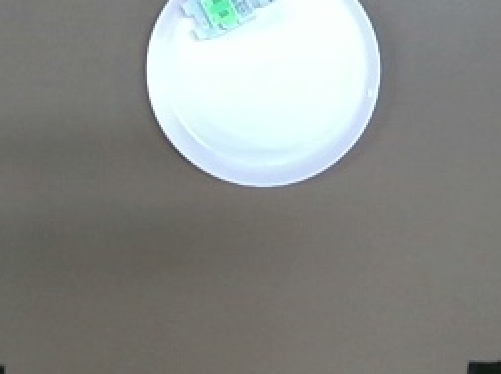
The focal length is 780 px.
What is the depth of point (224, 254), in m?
0.646
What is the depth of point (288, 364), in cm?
65.6
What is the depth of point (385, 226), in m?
0.645
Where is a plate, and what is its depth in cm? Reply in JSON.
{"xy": [264, 103], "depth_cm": 63.0}
